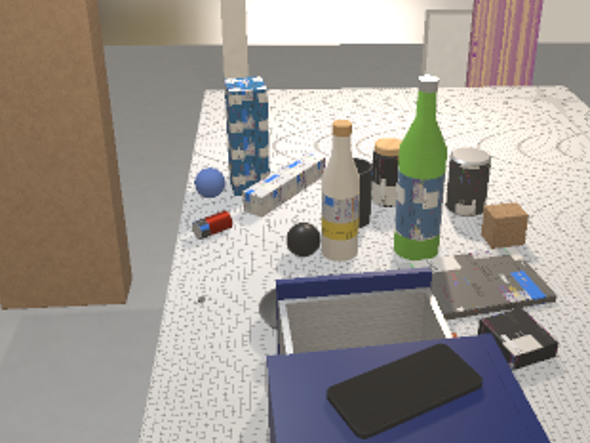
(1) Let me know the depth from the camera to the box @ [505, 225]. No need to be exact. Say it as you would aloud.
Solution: one hundred twenty-one centimetres
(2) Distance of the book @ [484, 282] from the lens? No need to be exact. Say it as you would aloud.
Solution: one hundred thirteen centimetres
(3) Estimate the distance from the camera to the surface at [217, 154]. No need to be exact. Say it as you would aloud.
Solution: one hundred fifty-seven centimetres
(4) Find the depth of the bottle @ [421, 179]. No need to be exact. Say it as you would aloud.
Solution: one hundred thirteen centimetres
